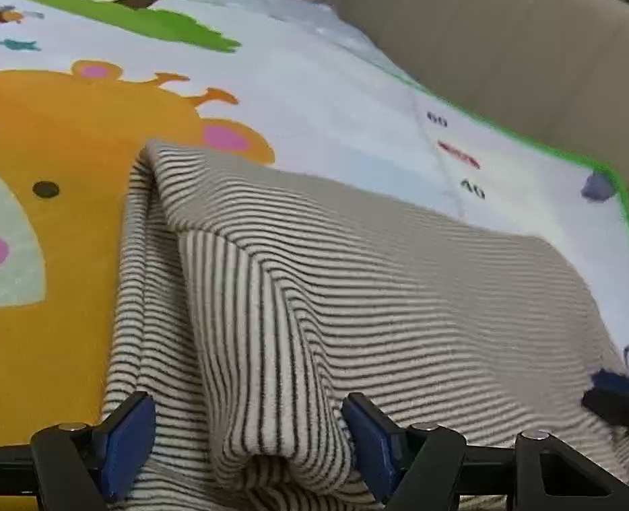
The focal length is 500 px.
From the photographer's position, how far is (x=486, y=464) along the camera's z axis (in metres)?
0.088

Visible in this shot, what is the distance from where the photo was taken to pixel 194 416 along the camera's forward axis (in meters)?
0.135

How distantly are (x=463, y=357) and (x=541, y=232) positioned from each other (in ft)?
1.234

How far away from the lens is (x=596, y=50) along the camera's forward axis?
1.990ft

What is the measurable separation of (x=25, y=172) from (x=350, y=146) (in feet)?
0.892

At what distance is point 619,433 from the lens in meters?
0.219

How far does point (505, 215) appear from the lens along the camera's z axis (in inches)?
18.53

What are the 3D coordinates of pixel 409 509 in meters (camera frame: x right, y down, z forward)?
(0.016, 0.038, 0.069)

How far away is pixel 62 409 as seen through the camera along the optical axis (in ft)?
0.446

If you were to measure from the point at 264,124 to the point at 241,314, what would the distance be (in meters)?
0.257

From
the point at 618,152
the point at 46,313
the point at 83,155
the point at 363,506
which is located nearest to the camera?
the point at 363,506

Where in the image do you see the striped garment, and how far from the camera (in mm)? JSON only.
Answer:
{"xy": [344, 294], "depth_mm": 161}

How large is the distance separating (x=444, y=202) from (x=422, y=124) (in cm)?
21.6

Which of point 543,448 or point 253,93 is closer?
point 543,448

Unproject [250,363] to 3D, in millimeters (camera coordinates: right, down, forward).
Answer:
(-16, 28, 128)

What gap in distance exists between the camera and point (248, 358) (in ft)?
0.421

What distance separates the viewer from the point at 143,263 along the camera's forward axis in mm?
185

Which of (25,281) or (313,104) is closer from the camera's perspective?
(25,281)
